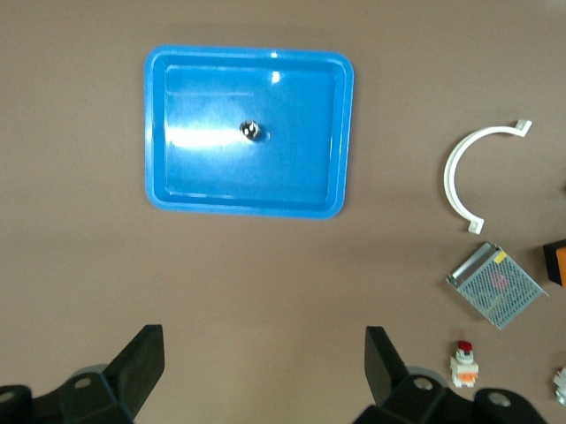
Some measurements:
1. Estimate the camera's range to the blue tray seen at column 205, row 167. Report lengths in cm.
59
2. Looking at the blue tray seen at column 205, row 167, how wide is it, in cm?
33
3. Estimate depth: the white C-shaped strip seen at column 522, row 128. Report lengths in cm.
54
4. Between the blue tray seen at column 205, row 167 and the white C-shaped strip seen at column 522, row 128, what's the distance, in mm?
522
